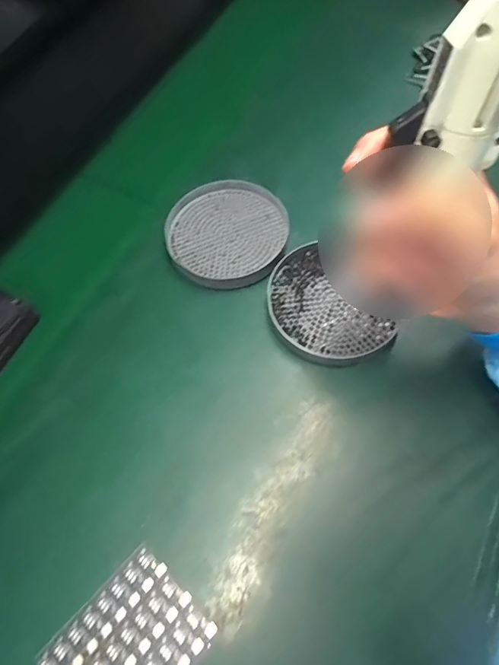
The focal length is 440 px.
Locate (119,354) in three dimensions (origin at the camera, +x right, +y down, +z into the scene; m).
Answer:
(-0.120, 0.020, 0.407)

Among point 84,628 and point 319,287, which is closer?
point 84,628

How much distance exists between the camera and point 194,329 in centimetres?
40.6

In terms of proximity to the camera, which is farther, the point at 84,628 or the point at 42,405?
the point at 42,405

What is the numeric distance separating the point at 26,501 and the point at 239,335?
220 millimetres

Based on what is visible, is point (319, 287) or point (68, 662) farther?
point (319, 287)

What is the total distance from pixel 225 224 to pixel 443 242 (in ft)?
0.791

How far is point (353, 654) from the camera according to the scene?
0.337m

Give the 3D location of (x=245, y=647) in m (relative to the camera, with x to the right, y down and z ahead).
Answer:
(-0.003, 0.237, 0.331)

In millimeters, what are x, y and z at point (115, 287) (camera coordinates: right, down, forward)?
(-125, -42, 411)

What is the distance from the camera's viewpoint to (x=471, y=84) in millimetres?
192

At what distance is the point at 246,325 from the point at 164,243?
0.112m

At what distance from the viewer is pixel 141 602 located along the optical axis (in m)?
0.305

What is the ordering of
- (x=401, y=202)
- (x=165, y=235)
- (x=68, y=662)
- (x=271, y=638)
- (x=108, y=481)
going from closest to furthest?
(x=401, y=202), (x=68, y=662), (x=271, y=638), (x=108, y=481), (x=165, y=235)

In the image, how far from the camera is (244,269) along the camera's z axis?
1.331 feet

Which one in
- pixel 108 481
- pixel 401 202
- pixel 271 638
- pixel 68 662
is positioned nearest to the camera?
pixel 401 202

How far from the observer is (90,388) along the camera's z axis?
39.9 centimetres

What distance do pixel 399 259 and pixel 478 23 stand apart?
0.369 feet

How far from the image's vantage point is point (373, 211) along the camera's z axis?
0.796 ft

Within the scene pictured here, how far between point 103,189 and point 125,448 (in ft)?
0.931

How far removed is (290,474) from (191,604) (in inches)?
4.37

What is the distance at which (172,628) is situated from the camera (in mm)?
295

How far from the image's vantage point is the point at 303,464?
1.101ft
